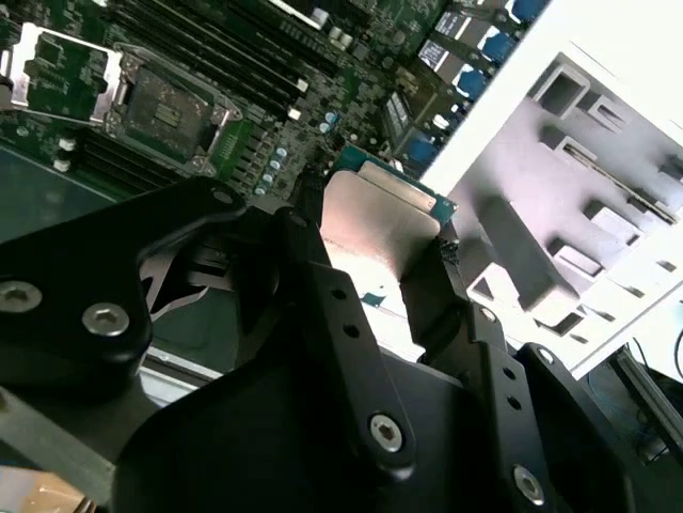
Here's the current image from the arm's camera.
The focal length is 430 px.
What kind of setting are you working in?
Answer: A computer hardware assembly area
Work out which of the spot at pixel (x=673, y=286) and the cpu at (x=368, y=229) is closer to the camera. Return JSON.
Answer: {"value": "cpu at (x=368, y=229)"}
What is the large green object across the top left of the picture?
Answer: It is a computer motherboard.
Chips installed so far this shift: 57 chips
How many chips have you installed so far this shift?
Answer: You have installed 57 chips so far this shift.
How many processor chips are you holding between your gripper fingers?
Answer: You are holding one processor chip.
